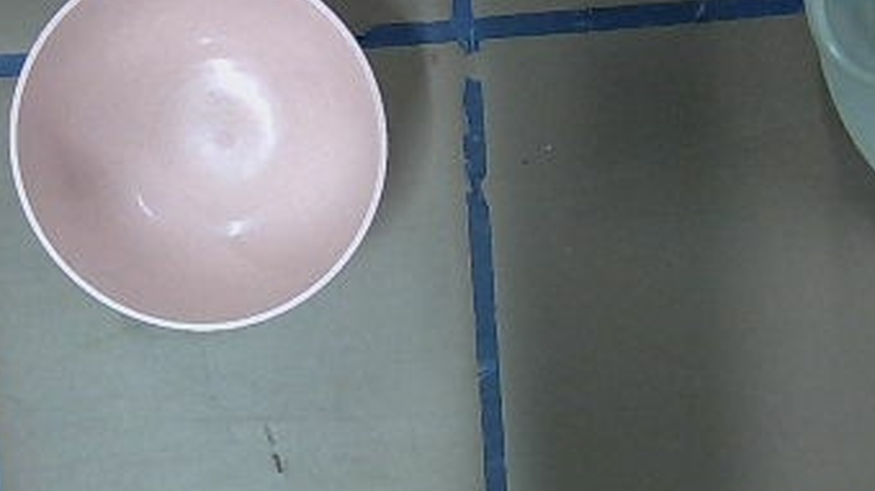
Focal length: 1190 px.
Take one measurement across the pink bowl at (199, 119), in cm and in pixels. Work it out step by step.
Physical span: about 14.8 cm
Edges: (11, 141), (384, 141)
Span in pixels = 384 - 11 = 373 px
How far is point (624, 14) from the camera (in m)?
0.526
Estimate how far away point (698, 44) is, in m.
0.528
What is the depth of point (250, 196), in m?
0.532
